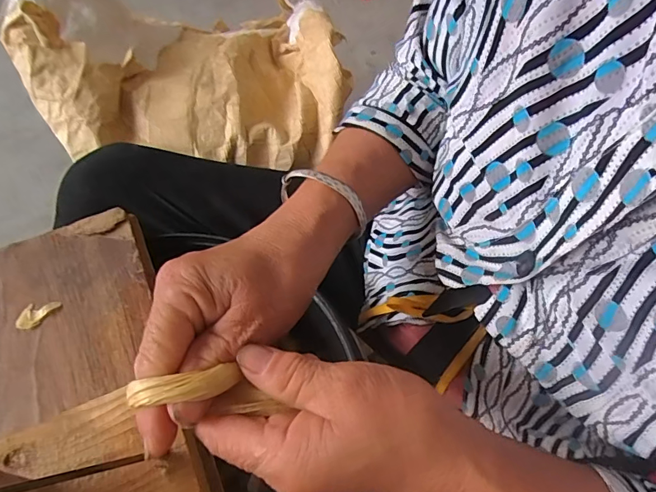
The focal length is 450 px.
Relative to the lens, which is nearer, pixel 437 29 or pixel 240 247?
pixel 240 247

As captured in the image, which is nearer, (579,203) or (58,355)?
(579,203)

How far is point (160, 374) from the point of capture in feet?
0.677

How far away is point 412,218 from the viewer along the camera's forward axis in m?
0.384

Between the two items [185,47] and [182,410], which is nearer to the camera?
[182,410]

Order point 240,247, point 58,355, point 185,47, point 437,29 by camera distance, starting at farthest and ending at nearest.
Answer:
point 185,47 > point 58,355 > point 437,29 > point 240,247

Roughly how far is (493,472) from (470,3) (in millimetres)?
229

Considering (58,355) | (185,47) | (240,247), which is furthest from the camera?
(185,47)

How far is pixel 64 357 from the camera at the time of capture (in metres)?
0.327

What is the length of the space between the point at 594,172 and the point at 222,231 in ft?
1.123

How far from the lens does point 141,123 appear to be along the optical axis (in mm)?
558

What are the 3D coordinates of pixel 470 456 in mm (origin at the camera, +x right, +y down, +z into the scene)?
(63, 93, 196)

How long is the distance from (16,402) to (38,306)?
7.0 cm

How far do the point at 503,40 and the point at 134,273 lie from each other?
0.304 meters

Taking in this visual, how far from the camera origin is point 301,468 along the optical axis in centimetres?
19.1

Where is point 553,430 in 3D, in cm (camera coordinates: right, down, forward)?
(15.1, 12.3, 29.5)

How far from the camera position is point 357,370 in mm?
207

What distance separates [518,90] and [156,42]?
63.5 centimetres

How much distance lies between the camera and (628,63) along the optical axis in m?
0.162

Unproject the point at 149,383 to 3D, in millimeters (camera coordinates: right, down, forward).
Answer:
(-80, 61, 204)

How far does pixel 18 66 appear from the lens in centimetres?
54.6

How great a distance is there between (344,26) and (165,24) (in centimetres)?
55.2

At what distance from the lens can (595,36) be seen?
171 mm
